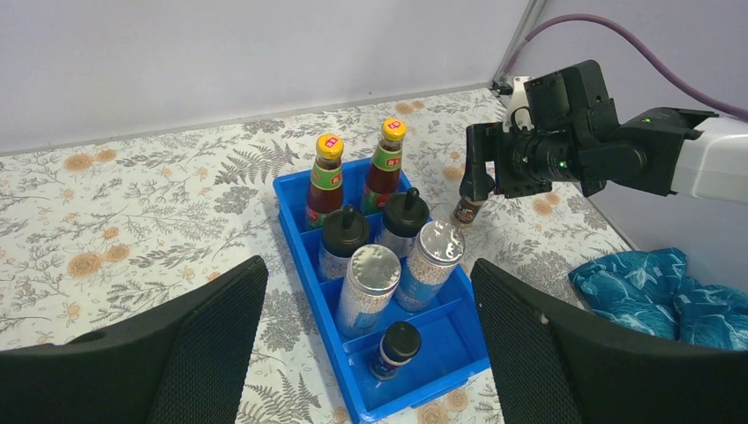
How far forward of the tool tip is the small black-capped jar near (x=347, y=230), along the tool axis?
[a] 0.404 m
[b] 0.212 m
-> b
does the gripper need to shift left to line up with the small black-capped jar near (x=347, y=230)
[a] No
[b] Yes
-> b
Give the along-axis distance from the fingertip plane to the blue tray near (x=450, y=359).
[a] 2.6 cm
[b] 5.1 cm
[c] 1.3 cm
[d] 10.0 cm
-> d
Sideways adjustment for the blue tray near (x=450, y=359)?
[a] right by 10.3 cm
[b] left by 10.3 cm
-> a
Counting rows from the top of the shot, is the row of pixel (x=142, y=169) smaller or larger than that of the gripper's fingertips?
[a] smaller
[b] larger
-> a
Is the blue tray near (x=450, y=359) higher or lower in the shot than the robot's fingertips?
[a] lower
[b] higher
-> a
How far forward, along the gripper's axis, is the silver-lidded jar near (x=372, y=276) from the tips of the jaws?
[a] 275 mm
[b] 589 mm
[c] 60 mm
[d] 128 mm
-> d
